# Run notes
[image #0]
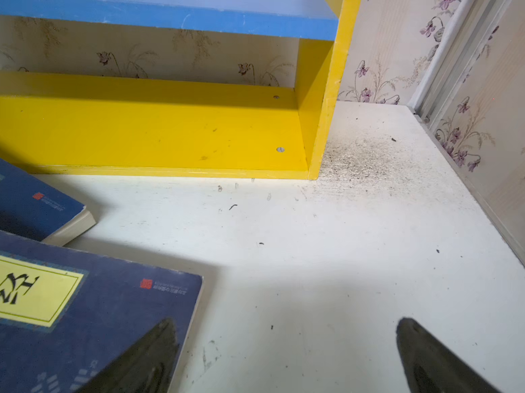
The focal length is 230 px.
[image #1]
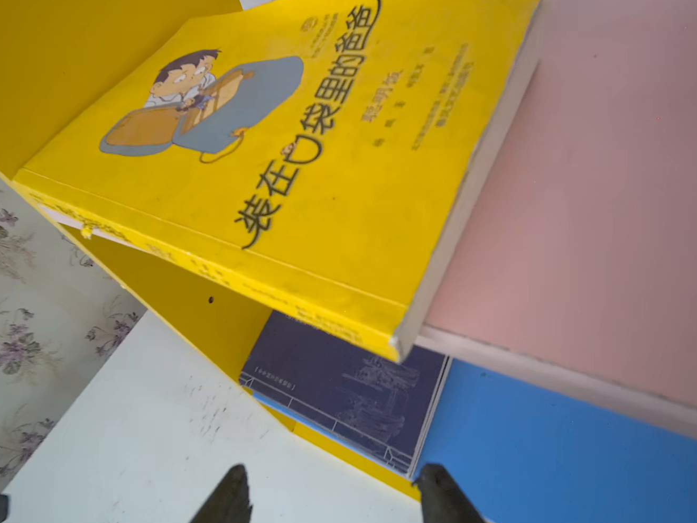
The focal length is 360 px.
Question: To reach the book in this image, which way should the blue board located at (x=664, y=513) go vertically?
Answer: up

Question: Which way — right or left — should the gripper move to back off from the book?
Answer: left

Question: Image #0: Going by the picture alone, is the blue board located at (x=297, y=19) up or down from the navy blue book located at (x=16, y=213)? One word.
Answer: up

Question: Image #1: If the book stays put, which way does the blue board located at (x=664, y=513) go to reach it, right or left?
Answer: left

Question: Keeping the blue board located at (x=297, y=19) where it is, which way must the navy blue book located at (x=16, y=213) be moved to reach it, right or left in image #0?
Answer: right

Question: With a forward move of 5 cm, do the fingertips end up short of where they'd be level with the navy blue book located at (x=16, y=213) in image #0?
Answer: yep

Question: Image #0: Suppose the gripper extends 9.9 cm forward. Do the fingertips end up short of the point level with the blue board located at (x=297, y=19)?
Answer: yep

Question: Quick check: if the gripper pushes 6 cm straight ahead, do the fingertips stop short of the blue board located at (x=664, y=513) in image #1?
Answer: yep

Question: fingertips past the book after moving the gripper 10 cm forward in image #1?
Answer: nope

